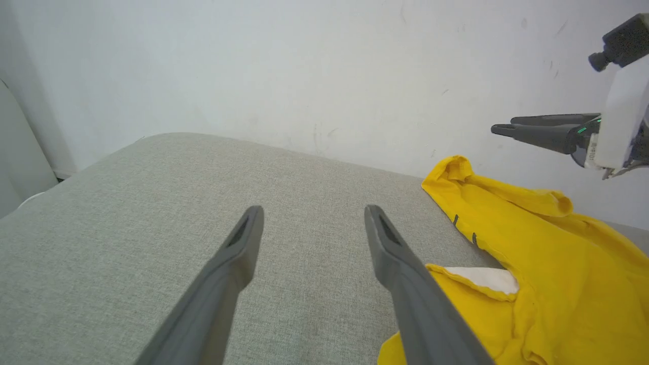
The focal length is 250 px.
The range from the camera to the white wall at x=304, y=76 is 52.2 cm.
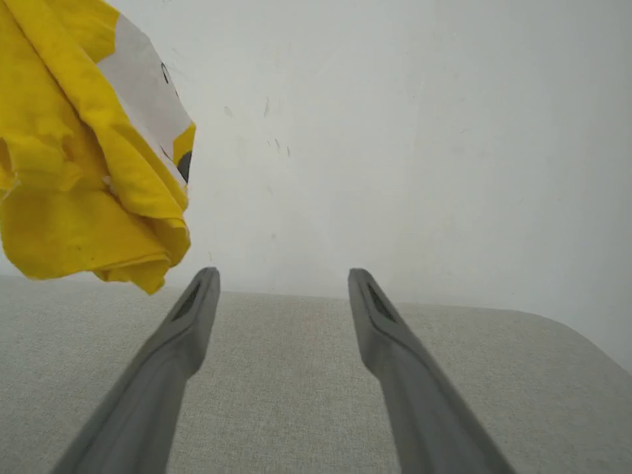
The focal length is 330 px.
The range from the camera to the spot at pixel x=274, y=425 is 25.7 cm.
